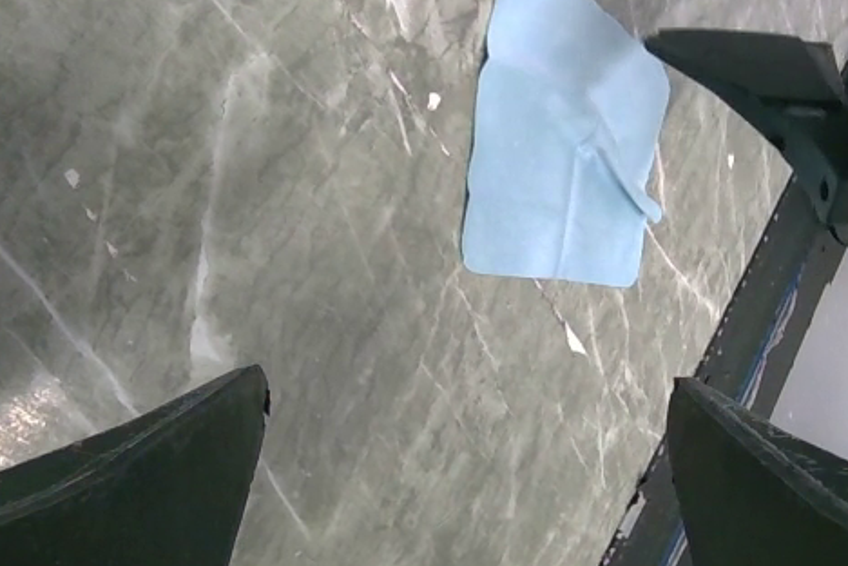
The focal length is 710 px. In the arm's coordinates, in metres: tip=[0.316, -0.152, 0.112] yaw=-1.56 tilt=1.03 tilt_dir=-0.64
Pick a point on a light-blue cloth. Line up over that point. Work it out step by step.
Light-blue cloth: at (573, 95)
Where the gripper would land: (240, 330)
Error right in the picture ≈ 0.162 m
Error up in the picture ≈ 0.090 m
Picture right, in the arm's axes = (cos(yaw), sin(yaw)) = (cos(-1.56), sin(-1.56)) = (0.011, -1.000)
Picture up, in the arm's axes = (-sin(yaw), cos(yaw)) = (1.000, 0.011)
Move = error right · picture right + error up · picture up = 0.162 · (0.011, -1.000) + 0.090 · (1.000, 0.011) = (0.092, -0.161) m
New position = tip + move = (0.316, -0.152) + (0.092, -0.161) = (0.408, -0.313) m
Distance to move = √(0.092² + (-0.161)²) = 0.185 m
Lined up before the move (within 0.02 m)? 0.185 ≥ 0.02, so no
